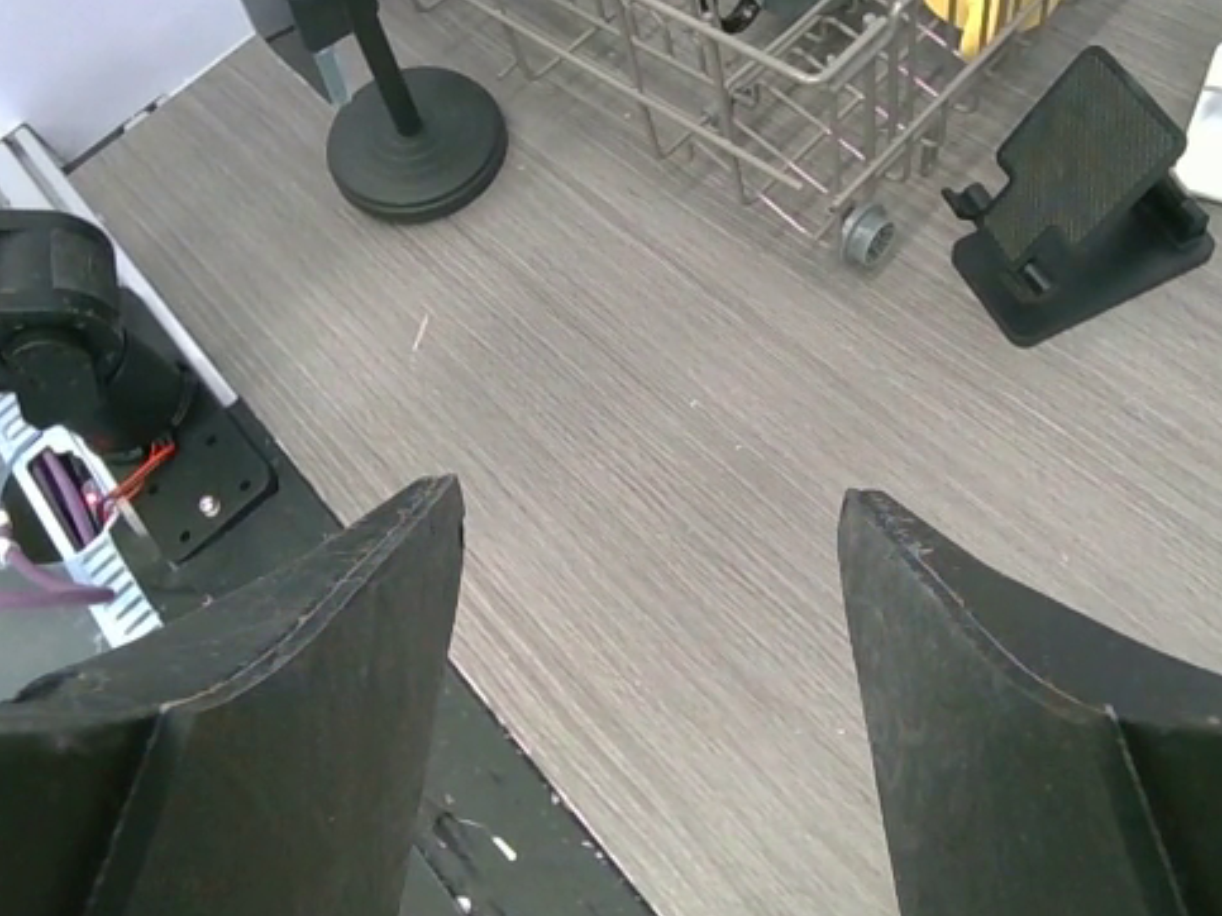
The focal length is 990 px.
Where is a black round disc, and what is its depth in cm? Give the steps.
Position in the image: (403, 180)
Edge pixels: (337, 185), (496, 106)
Span in pixels = √((496 - 337)² + (185 - 106)²) = 178 px
Real span ≈ 11.0 cm
Depth = focal length × real span / span in pixels = 990 × 11.0 / 178 = 61.2 cm
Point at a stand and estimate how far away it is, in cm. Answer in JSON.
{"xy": [1091, 226], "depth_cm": 42.8}
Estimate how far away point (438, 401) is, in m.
0.543
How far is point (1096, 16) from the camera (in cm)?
57.7
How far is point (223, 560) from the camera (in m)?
0.521
